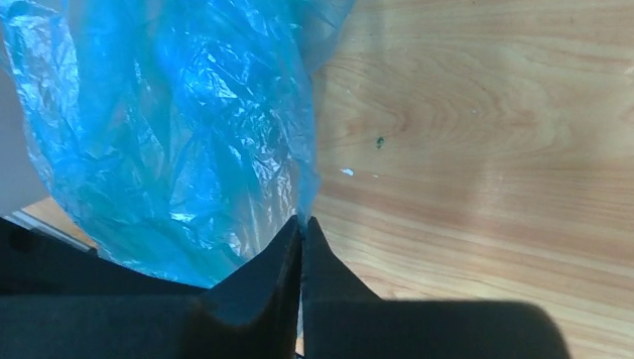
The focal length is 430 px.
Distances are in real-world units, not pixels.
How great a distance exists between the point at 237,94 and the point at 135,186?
0.201 feet

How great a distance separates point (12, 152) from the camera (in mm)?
397

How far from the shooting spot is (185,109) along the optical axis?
190 millimetres

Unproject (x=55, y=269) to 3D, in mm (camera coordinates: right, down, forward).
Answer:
(-80, 28, 134)

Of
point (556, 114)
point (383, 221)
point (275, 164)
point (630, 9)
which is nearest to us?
point (630, 9)

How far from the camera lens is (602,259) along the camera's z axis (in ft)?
0.519

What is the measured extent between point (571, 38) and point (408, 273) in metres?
0.125

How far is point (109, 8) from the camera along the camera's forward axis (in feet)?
0.619

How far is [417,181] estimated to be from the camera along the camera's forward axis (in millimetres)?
194

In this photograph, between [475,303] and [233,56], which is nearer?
[475,303]

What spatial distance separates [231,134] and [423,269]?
0.110 meters

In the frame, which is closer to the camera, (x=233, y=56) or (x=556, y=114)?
(x=556, y=114)

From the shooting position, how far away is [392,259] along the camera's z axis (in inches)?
8.58

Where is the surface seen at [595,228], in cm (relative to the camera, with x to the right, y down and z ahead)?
(10.1, 1.8, 15.6)

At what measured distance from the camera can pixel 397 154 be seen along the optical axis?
0.196m

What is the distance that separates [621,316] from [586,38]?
103mm

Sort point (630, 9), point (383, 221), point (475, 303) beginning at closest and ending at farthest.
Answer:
point (475, 303) < point (630, 9) < point (383, 221)

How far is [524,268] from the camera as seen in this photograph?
0.583 feet

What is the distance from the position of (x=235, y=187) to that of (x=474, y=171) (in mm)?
100

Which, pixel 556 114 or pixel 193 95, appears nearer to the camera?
pixel 556 114

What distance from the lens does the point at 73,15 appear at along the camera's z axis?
0.189 m

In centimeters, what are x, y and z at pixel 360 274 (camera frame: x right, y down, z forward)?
(2.3, 5.1, 23.4)
